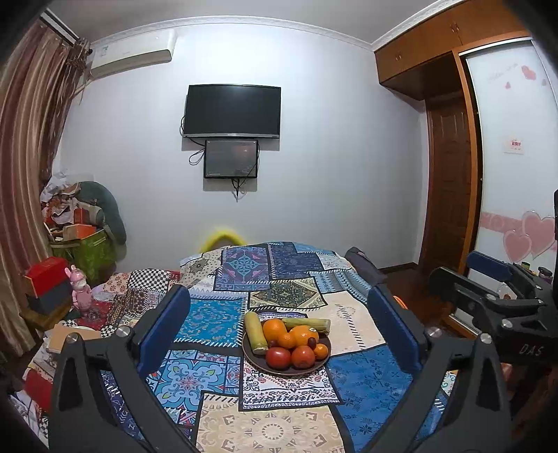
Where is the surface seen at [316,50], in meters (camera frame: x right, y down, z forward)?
(0.339, -1.624, 1.475)

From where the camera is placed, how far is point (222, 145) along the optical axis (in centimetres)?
143.1

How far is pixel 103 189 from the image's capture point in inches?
47.82

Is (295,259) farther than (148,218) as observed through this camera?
No

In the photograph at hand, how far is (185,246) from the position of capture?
5.186 feet

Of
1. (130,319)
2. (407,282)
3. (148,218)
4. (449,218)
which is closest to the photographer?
(130,319)

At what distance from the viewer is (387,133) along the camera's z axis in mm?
1800

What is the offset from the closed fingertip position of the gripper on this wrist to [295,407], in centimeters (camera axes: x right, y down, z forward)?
(2.6, 25.5, 11.6)

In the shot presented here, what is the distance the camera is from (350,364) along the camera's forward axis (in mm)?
361

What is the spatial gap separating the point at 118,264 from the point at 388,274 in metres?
2.682

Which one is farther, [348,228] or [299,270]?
[348,228]

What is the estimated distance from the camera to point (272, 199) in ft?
5.499

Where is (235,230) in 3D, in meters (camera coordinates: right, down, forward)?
(-0.351, 0.041, 1.657)

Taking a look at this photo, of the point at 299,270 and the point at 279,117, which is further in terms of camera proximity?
the point at 279,117

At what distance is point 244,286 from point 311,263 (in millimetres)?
295

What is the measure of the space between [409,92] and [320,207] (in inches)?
66.12

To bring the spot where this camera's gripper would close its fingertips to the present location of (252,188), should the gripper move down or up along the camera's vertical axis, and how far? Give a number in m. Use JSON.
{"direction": "up", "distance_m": 0.316}

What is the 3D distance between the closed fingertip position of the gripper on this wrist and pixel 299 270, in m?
0.706

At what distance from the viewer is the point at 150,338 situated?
68 mm

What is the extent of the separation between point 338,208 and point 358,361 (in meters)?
1.559

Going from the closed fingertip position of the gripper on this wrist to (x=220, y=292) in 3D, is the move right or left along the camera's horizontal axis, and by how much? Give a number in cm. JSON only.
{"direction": "left", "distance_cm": 20.4}

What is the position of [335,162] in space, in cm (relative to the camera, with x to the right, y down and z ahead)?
(47.5, -53.5, 173.4)

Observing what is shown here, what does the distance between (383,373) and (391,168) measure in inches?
78.53

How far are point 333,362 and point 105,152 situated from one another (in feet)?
6.570

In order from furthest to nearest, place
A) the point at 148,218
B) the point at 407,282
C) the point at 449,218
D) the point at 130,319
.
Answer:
the point at 407,282 > the point at 449,218 > the point at 148,218 > the point at 130,319

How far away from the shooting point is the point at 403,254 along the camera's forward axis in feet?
7.059

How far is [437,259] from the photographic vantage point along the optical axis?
5.974 ft
